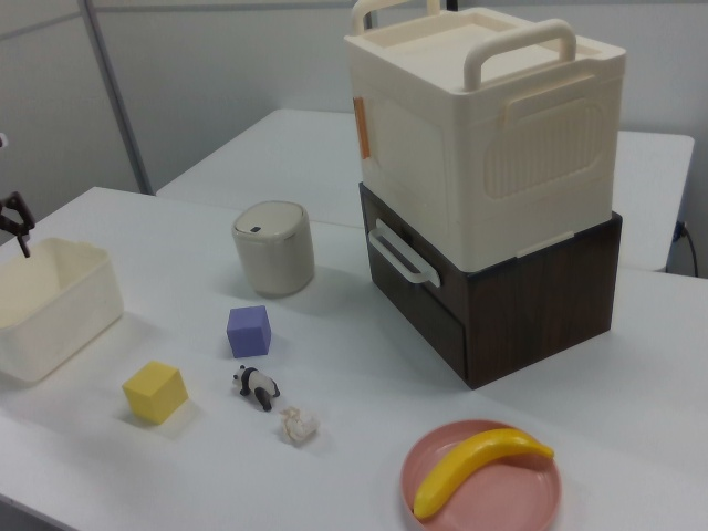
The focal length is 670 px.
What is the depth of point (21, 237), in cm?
107.9
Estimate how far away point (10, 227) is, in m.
1.06
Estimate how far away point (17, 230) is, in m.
1.07
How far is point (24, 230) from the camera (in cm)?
107.7
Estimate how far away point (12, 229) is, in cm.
106.4
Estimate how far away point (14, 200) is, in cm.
104.7
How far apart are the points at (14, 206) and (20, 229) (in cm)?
4.0
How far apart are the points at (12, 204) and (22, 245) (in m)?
0.07
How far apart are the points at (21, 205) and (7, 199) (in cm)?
2.2
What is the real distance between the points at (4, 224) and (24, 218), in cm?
3.0
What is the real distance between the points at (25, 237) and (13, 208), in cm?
5.1
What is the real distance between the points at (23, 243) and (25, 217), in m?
0.05
